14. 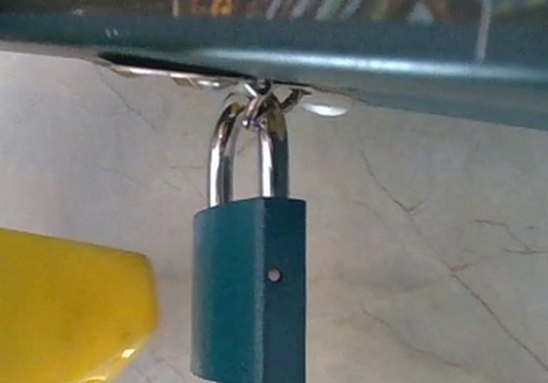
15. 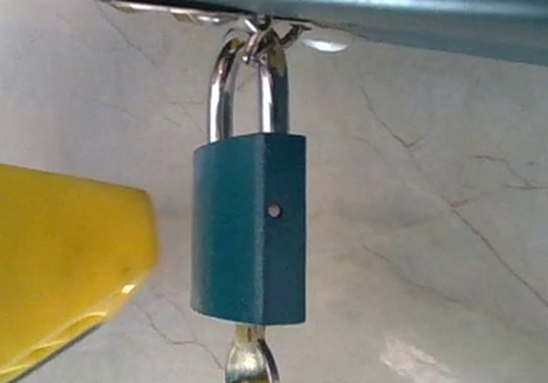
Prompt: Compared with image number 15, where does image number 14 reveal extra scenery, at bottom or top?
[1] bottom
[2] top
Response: [2] top

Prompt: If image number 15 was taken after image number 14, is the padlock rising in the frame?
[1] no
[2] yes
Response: [2] yes

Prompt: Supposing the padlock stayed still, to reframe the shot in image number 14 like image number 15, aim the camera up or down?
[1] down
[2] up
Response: [1] down

